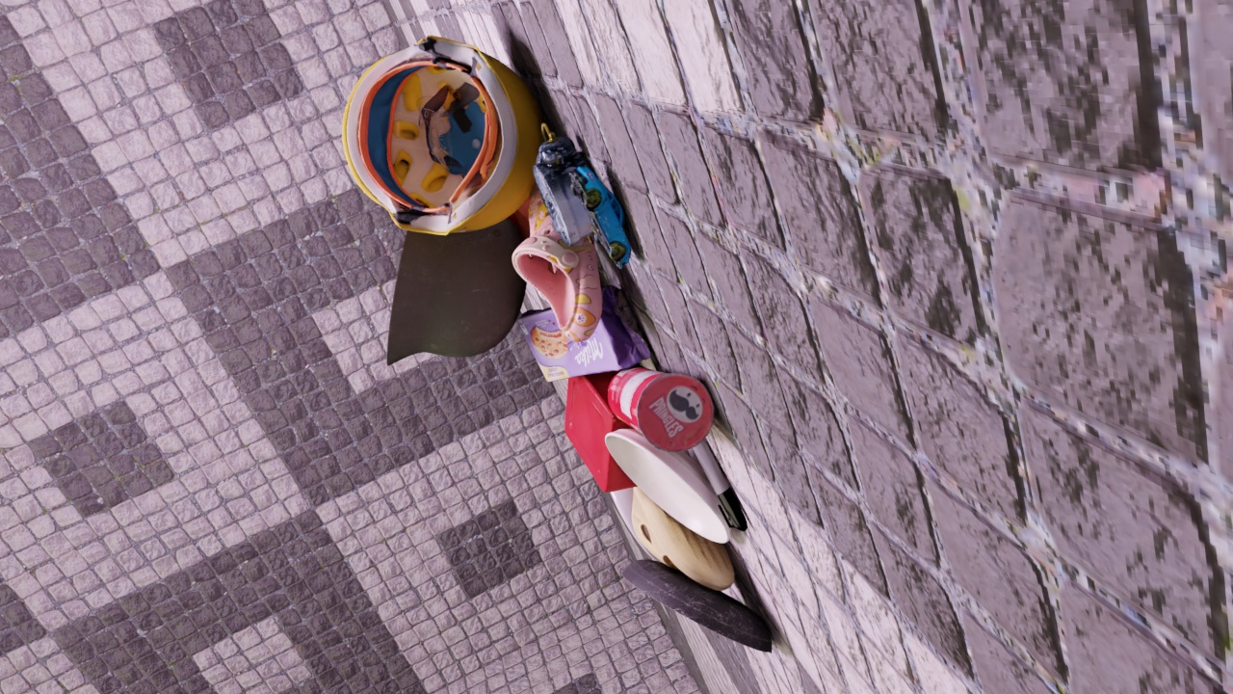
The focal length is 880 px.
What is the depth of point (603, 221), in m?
0.804
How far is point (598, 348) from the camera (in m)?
1.037
